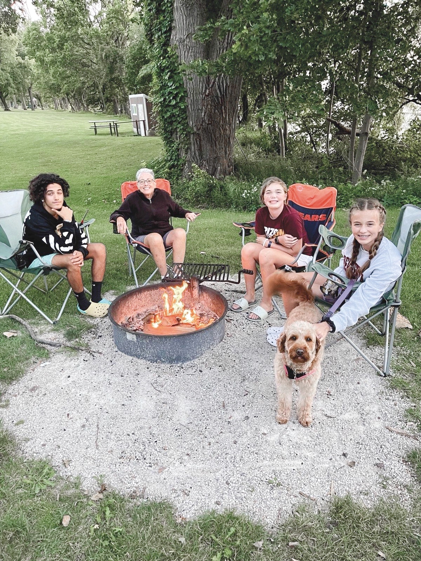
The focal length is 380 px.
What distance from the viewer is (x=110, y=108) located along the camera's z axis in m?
42.9

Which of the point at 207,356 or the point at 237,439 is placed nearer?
the point at 237,439

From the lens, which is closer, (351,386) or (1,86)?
(351,386)

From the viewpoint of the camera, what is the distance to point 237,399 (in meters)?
2.64

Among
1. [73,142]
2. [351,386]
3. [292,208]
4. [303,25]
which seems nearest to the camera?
[351,386]

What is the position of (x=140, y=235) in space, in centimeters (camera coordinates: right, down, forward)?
(-80, -52, 432)

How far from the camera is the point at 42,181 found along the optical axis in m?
3.45

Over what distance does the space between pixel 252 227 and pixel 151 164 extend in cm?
647

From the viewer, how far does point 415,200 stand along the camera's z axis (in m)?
7.63

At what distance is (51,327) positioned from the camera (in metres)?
3.57

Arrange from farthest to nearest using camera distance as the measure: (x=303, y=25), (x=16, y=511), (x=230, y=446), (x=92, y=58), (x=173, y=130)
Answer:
1. (x=92, y=58)
2. (x=173, y=130)
3. (x=303, y=25)
4. (x=230, y=446)
5. (x=16, y=511)

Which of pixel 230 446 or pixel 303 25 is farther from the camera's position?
pixel 303 25

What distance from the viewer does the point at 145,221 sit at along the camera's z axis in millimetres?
4297

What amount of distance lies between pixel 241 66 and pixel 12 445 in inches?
266

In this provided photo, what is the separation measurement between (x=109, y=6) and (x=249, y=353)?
34.5 meters

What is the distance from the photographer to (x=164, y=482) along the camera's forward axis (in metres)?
2.04

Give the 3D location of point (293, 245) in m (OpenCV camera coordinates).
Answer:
(0.78, -0.33, 3.53)

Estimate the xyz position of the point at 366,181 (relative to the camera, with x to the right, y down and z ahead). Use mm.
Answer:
(3480, -2204, 8406)

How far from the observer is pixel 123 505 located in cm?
189

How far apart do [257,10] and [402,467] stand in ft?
20.8

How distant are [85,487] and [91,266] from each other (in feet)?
10.9

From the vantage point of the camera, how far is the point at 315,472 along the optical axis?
2.09 m

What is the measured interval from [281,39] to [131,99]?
1678 cm
